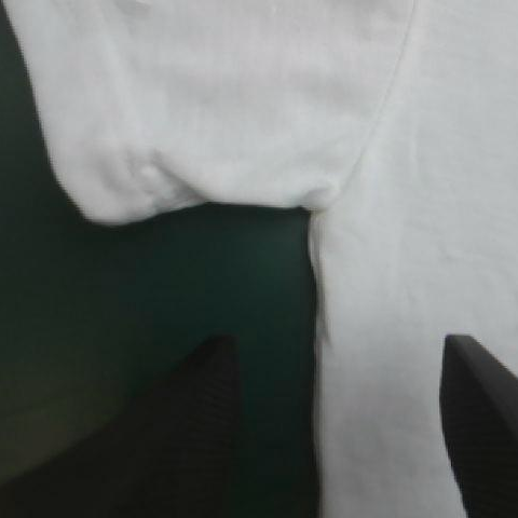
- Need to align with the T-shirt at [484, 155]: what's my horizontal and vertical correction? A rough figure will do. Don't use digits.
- four centimetres to the right; four centimetres up
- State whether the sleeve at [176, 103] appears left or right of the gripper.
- left
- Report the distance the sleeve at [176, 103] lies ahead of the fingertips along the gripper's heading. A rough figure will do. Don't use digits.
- four centimetres
